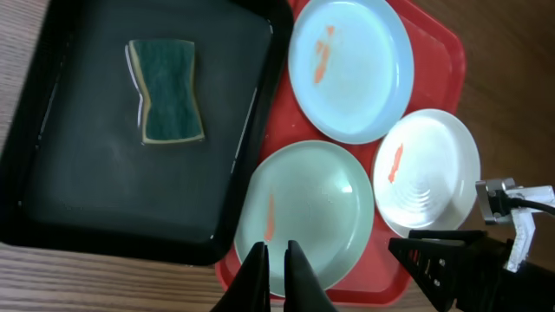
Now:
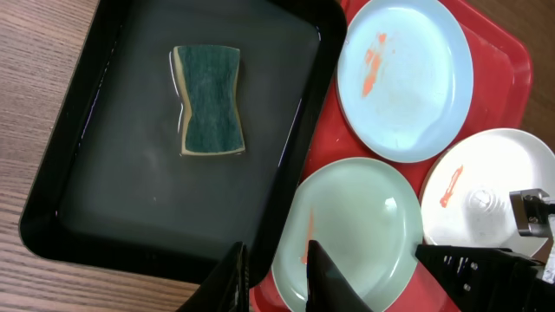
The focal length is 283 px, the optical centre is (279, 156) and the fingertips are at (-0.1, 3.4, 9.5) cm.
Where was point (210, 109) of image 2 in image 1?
[167, 100]
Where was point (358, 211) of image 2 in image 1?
[315, 191]
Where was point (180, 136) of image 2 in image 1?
[141, 126]
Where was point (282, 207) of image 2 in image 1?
[241, 189]
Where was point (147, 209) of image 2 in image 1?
[113, 195]
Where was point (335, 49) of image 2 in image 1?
[284, 41]
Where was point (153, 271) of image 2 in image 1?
[123, 254]
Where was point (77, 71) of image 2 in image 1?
[33, 66]
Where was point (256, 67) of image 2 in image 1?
[212, 58]
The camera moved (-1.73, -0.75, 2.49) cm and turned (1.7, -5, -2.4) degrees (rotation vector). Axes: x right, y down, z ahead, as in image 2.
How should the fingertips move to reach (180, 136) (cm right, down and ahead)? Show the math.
In image 1: (141, 126)
Lens distortion: small
Without the rotation = (141, 126) rotated by (-1.7, 5, 2.4) degrees = (172, 130)
Shift in x = 172 - 180 = -8 px, too small to triangulate
Depth ≈ 25.3 cm
Right of the camera = (x - centre x) * depth / focal length = (180 - 279) * 25.3 / 283 = -8.9 cm
Down from the camera = (y - centre y) * depth / focal length = (136 - 156) * 25.3 / 283 = -1.8 cm
From the fingertips = (right, down, depth) - fingertips = (-8.9, -1.8, 25.3) - (-0.1, 3.4, 9.5) = (-8.8, -5.2, 15.8) cm
Between the fingers? no
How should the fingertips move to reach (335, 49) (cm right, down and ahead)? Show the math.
In image 1: (284, 41)
Lens distortion: small
Without the rotation = (284, 41) rotated by (-1.7, 5, 2.4) degrees = (313, 51)
Shift in x = 313 - 335 = -22 px
Pixels from centre = 313 - 279 = 34 px
Depth = (focal length * move right - pixels from centre * move ahead) / shift = (283 * (-1.73) - 34 * 2.49) / (-22) = (-489.59 - 84.66) / (-22) = -574.25 / (-22) = 26.1 cm
Right of the camera = (x - centre x) * depth / focal length = (335 - 279) * 26.1 / 283 = 5.2 cm
Down from the camera = (y - centre y) * depth / focal length = (49 - 156) * 26.1 / 283 = -9.9 cm
From the fingertips = (right, down, depth) - fingertips = (5.2, -9.9, 26.1) - (-0.1, 3.4, 9.5) = (5.3, -13.3, 16.6) cm
Between the fingers? no
